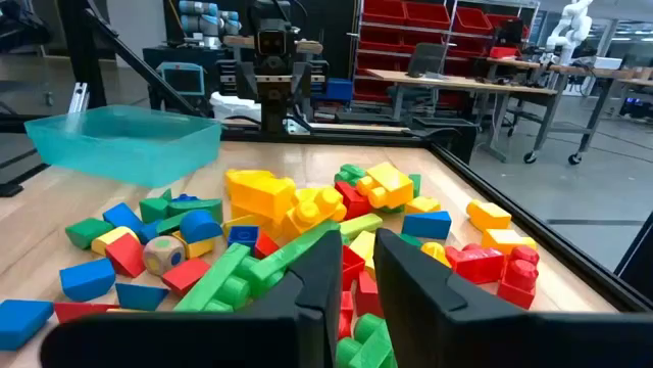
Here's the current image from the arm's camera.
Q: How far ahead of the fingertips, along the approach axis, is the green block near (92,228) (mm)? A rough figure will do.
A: 229mm.
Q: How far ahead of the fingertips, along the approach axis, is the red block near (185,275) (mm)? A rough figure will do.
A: 168mm.
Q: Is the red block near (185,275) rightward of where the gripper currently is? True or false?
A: False.
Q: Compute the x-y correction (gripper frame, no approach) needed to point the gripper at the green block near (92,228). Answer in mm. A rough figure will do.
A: Left 274mm / down 117mm.
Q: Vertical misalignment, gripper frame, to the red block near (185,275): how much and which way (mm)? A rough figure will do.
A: Down 135mm.
